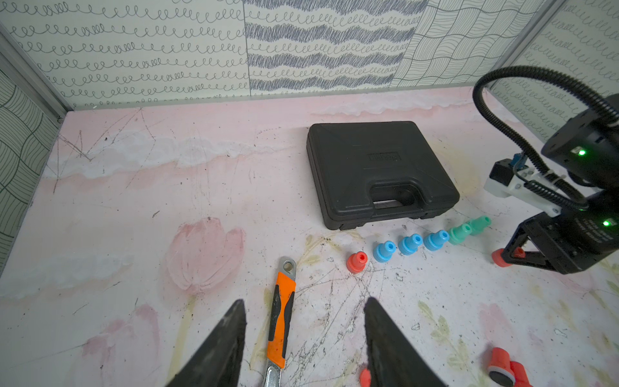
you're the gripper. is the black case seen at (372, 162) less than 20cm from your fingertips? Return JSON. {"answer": false}
